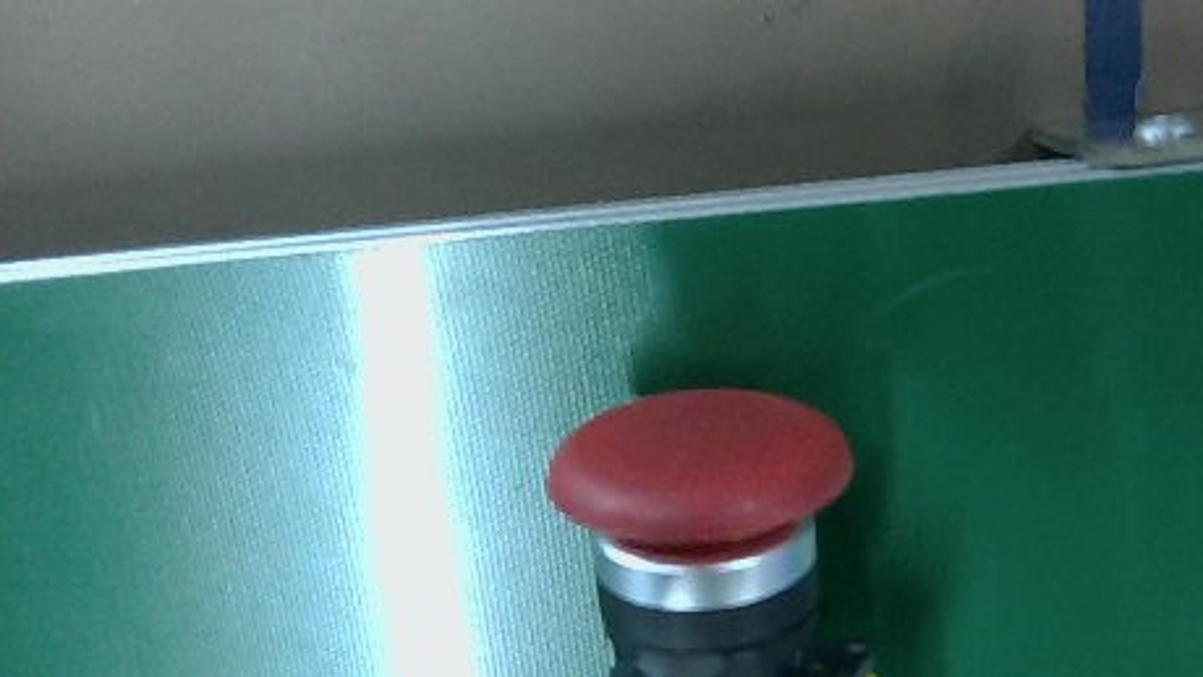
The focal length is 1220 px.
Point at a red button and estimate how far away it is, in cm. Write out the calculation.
Position in the image: (686, 477)
Opposite edges: (550, 475), (848, 475)
Size in the image = 848 - 550 = 298 px
Real size ≈ 3.9 cm
Distance from the camera = focal length · real size / size in the image = 1220 · 3.9 / 298 = 16.0 cm
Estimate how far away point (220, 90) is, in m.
0.248
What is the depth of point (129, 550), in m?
0.195
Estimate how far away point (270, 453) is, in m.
0.188
